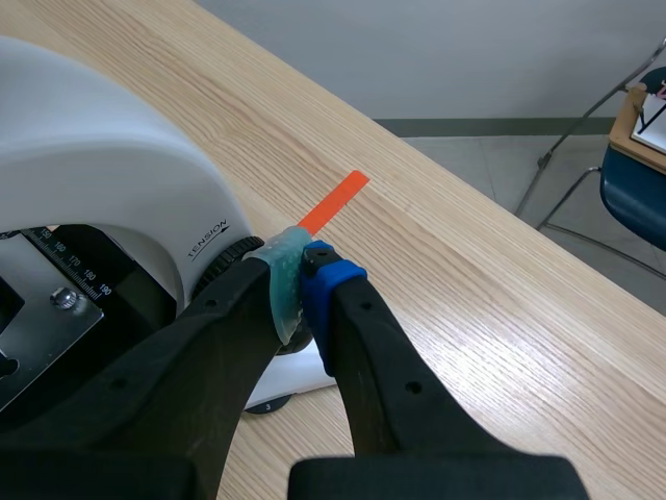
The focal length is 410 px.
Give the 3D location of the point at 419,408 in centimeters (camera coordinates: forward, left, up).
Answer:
(6.3, -1.3, -2.5)

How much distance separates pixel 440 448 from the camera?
0.057 meters

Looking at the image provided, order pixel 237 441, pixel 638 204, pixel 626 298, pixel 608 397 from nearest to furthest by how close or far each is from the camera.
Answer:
pixel 237 441 → pixel 608 397 → pixel 626 298 → pixel 638 204

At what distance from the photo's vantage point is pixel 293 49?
3.420 ft

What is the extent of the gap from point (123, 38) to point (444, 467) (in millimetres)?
589

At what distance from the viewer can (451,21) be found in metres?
1.024

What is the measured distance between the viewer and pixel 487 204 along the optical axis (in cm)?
41.8

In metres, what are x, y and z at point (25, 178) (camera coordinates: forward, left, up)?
(0.109, 0.085, 0.019)

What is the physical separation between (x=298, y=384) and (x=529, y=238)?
0.881ft

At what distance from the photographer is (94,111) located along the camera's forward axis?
0.126 meters

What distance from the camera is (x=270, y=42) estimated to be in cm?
102.2

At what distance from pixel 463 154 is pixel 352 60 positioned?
0.493 m

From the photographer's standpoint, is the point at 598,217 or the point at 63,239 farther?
the point at 598,217

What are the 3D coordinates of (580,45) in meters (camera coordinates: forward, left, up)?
(1.090, -0.653, 0.550)

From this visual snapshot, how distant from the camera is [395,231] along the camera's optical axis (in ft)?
1.308

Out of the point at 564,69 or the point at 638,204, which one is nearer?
the point at 638,204

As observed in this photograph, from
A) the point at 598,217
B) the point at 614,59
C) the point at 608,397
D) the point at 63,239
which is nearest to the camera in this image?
the point at 63,239

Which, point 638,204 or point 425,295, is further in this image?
point 638,204

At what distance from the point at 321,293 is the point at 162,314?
131 mm

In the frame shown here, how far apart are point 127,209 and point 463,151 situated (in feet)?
4.386

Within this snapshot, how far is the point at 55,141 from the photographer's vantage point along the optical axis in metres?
0.111

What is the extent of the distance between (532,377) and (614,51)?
1.151 meters

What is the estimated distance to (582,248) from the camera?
1.208 meters
